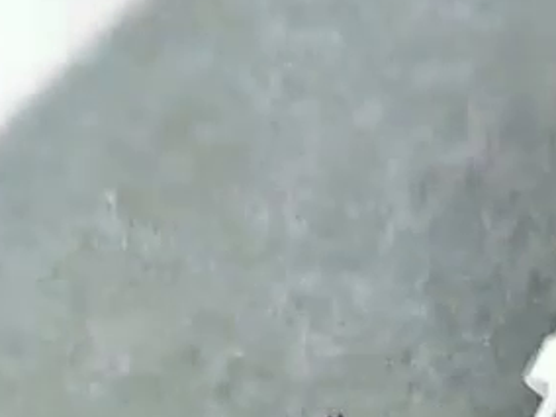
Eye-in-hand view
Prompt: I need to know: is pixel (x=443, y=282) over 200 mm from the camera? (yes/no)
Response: yes

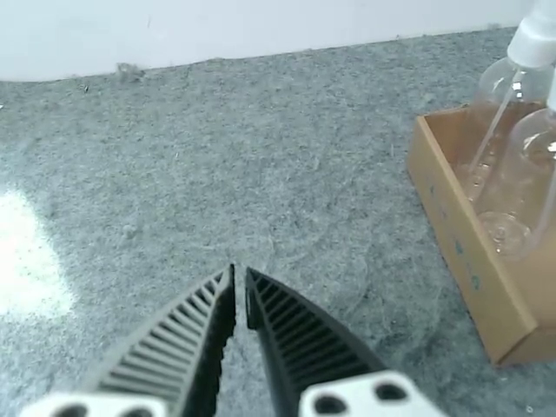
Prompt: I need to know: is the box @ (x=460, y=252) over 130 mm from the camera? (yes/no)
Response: yes

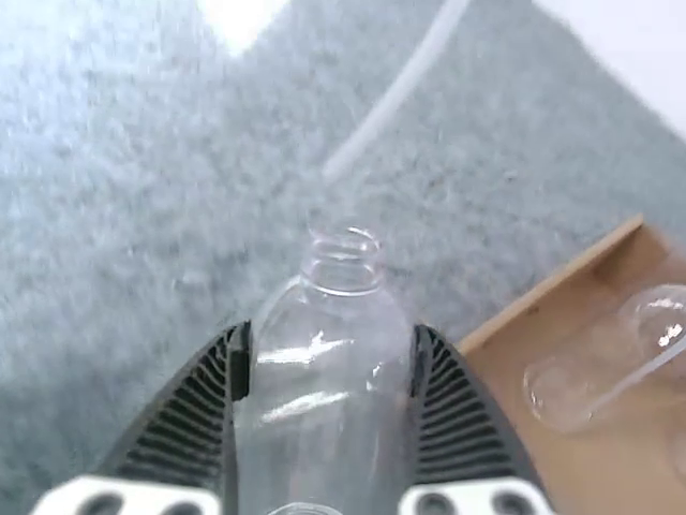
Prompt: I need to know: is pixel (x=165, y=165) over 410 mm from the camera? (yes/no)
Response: no

